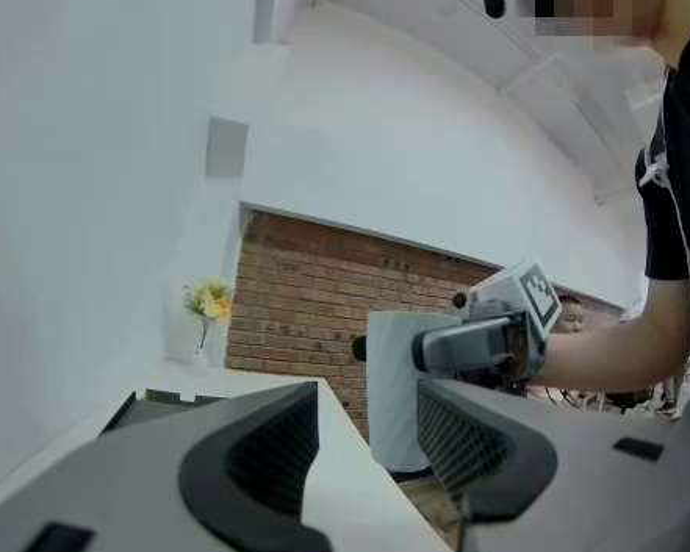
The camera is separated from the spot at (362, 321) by 110.9 centimetres.
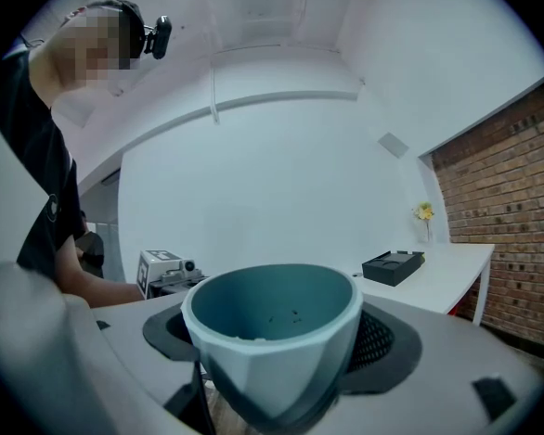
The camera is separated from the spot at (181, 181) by 81.8 centimetres.
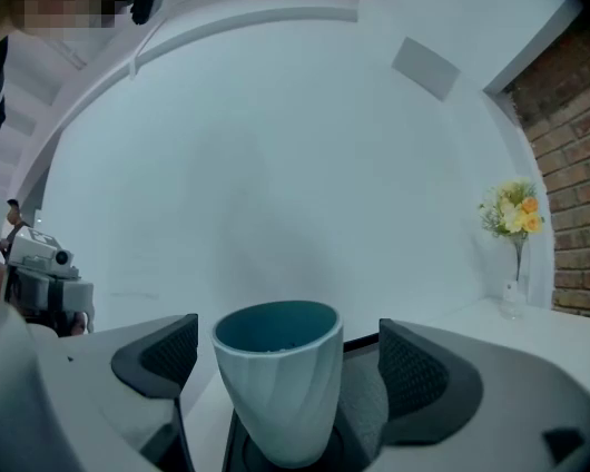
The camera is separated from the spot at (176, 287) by 36.2 centimetres.
